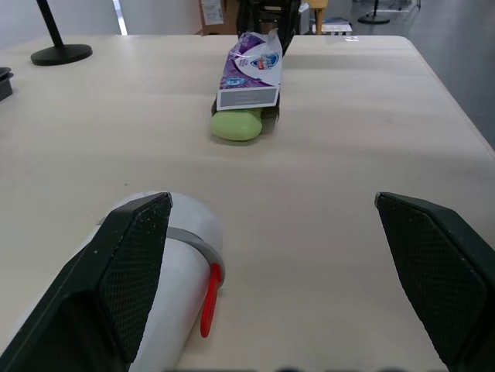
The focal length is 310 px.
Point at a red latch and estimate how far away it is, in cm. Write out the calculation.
Position in the image: (215, 273)
Opposite edges: (204, 337), (218, 265)
Span in pixels = √((218 − 204)² + (337 − 265)²) = 73 px
Real span ≈ 3.2 cm
Distance = focal length × real span ÷ span in pixels = 310 × 3.2 ÷ 73 = 13.6 cm
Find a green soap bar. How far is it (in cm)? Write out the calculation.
Position in the image: (230, 124)
Opposite edges: (211, 127), (260, 123)
Span in pixels = √((260 − 211)² + (127 − 123)²) = 49 px
Real span ≈ 4.7 cm
Distance = focal length × real span ÷ span in pixels = 310 × 4.7 ÷ 49 = 29.7 cm
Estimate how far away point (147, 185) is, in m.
0.242
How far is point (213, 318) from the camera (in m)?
0.148
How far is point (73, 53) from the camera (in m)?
0.523
